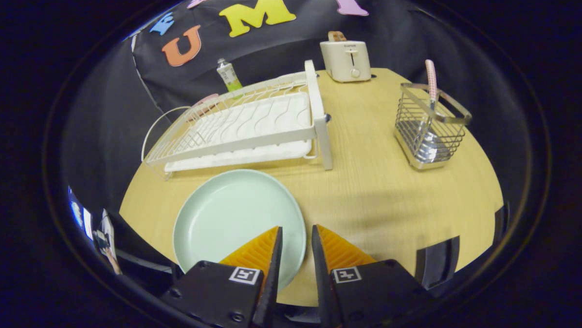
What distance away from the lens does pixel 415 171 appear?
173 millimetres

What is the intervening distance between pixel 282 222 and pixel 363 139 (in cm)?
20.0

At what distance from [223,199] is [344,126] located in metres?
0.262

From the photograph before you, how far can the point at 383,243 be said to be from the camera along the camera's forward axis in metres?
0.121

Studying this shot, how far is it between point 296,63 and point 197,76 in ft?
1.912

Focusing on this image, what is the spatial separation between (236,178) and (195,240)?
13.8 centimetres

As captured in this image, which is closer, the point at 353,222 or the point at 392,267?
the point at 392,267

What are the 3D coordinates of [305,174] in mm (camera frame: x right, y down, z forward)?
(20, 17, 219)

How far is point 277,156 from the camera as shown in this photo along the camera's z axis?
0.698 feet

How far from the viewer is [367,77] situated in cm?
37.0

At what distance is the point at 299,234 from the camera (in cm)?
14.6

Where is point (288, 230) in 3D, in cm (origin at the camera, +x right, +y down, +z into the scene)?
(-0.4, 8.4, 15.9)

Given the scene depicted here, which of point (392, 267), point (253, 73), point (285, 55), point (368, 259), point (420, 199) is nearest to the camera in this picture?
point (392, 267)

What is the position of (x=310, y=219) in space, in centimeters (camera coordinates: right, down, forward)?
(2.1, 7.3, 16.8)

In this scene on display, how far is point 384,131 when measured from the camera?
25.1 centimetres

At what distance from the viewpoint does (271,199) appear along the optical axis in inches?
7.76

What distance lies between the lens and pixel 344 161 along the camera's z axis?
220mm

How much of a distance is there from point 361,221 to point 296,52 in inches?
32.81

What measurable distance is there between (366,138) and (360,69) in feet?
0.986

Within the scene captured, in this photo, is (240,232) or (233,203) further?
(233,203)

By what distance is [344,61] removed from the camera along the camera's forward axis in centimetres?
34.4

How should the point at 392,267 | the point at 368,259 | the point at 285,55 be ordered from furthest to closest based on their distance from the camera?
the point at 285,55
the point at 368,259
the point at 392,267

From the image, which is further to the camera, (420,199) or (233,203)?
(233,203)
